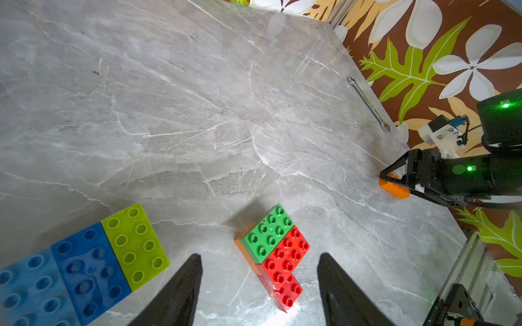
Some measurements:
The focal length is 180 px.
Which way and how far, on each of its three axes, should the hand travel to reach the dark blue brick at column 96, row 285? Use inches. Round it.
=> left: 5 inches / down: 2 inches / forward: 1 inch
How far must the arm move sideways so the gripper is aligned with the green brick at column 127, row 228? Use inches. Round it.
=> left: 5 inches
